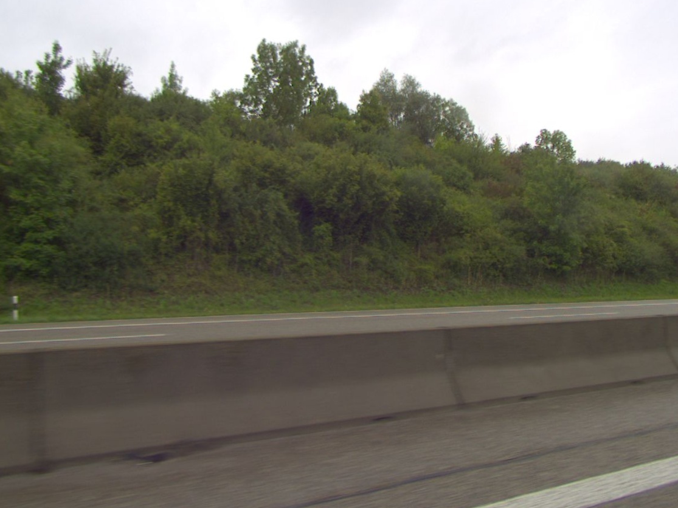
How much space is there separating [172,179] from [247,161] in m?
5.21

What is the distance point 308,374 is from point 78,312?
18.8 metres

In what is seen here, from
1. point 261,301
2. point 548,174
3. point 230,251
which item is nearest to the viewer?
point 261,301

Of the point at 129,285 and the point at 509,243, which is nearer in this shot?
the point at 129,285

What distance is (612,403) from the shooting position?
6.50m

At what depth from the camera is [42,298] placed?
24528 mm

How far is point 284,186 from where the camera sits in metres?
34.0

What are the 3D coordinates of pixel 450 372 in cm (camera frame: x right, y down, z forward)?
(116, 119, 637)

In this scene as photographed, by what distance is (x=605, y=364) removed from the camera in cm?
777

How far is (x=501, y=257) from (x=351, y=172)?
12.4 metres

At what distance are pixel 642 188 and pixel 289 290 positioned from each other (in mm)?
50318

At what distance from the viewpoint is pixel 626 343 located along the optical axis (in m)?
8.07

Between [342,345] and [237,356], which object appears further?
[342,345]

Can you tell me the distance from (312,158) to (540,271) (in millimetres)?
17717

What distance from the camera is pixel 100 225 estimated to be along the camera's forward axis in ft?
88.8

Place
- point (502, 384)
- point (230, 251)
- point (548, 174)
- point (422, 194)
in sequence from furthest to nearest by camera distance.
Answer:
point (548, 174) → point (422, 194) → point (230, 251) → point (502, 384)

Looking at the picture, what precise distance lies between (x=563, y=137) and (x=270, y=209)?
58549 mm

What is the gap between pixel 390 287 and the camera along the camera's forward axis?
34.1 metres

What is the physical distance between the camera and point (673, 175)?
67759 mm

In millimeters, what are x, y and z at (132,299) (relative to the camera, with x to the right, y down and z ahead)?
(-9219, 1960, 26118)

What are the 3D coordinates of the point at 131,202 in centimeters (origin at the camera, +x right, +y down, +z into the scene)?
(-1148, -277, 3225)

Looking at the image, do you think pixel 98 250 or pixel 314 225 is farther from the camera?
pixel 314 225

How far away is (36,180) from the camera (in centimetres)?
2597
